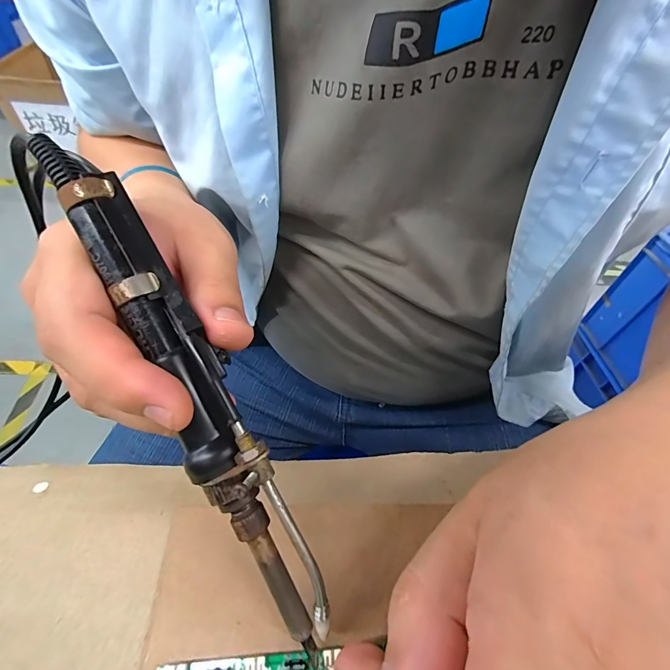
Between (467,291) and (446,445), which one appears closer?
(467,291)

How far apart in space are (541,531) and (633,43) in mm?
171

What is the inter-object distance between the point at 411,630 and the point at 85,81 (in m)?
0.346

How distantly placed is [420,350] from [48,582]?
24.8 centimetres

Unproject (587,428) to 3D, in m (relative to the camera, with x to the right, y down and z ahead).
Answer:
(0.088, 0.032, 0.132)

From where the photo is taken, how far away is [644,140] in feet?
0.487

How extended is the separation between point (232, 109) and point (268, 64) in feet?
0.090

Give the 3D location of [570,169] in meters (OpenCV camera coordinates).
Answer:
(0.106, -0.075, 0.168)

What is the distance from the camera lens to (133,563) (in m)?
0.168

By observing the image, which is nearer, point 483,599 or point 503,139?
point 483,599

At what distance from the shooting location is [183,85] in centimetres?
20.6

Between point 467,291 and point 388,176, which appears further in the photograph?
point 467,291

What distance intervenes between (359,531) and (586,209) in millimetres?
181

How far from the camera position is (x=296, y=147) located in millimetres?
211

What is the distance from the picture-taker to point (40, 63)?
4.826 feet

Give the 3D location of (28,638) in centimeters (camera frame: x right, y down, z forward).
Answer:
(-12.0, 11.8, 15.1)

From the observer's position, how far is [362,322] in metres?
0.292

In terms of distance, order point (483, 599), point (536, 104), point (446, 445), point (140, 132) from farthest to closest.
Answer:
1. point (446, 445)
2. point (140, 132)
3. point (536, 104)
4. point (483, 599)

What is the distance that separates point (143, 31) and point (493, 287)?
0.804 ft

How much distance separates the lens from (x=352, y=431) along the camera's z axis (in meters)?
0.417

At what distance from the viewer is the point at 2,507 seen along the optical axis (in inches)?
7.07

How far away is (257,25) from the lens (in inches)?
6.67

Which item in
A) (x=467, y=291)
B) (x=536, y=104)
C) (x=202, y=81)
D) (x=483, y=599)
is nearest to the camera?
(x=483, y=599)
